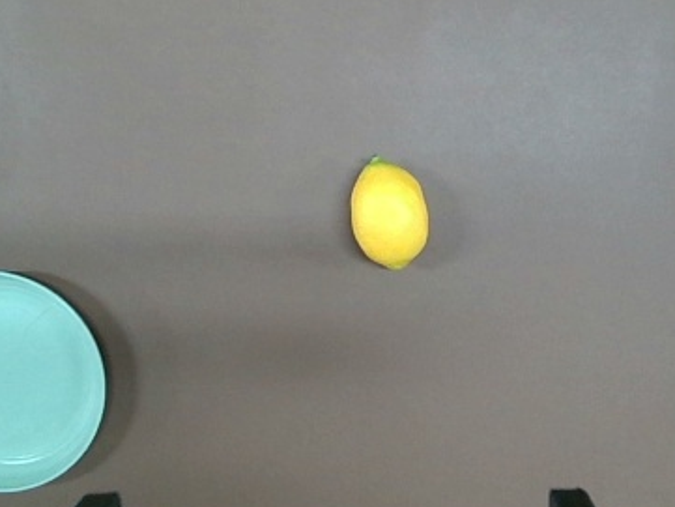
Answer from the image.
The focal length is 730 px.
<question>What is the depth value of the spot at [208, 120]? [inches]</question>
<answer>24.5 inches</answer>
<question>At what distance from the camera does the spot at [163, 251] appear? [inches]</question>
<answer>25.3 inches</answer>
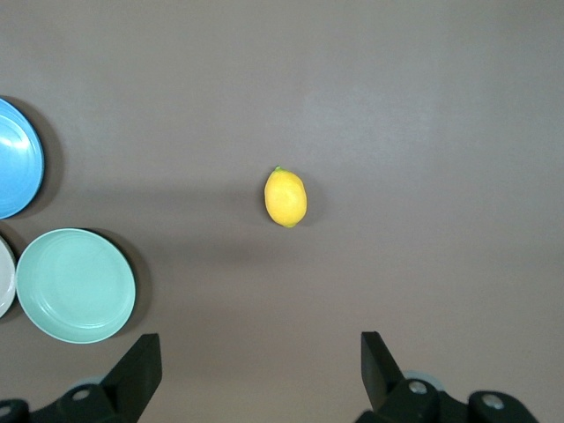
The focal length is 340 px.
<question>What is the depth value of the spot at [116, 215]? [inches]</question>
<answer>21.9 inches</answer>
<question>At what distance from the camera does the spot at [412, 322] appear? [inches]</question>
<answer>22.3 inches</answer>
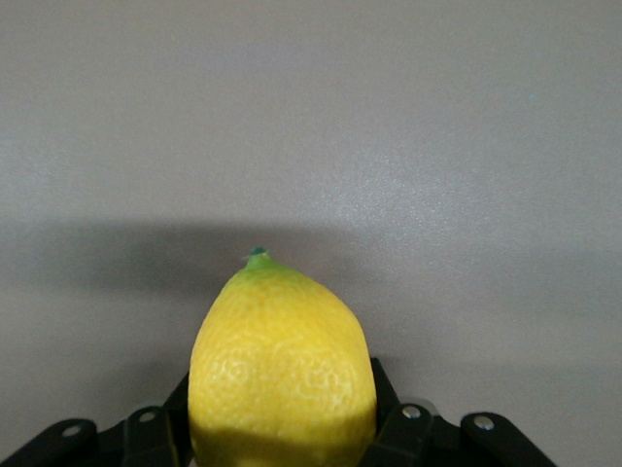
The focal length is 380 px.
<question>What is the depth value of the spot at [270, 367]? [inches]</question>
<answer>3.9 inches</answer>
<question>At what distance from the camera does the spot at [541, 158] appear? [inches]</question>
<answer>6.5 inches</answer>
